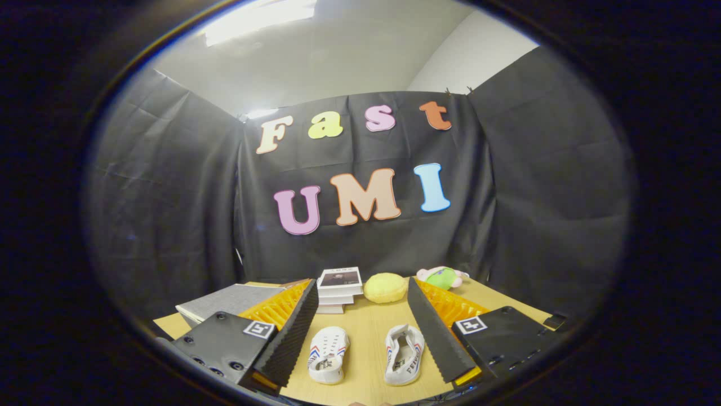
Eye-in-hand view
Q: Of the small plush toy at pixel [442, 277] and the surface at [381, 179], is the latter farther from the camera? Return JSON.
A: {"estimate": true}
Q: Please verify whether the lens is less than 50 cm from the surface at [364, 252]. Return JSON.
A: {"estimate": false}
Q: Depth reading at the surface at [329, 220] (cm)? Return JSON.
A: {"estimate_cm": 107.7}
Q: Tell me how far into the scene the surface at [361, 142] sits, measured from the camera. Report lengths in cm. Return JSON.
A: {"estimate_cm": 111.2}
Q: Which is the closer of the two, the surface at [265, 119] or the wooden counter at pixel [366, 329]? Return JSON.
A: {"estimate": "wooden counter at pixel [366, 329]"}
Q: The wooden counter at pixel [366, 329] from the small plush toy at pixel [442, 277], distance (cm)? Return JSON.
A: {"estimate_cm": 33.4}
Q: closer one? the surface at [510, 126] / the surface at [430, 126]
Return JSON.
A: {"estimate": "surface at [510, 126]"}
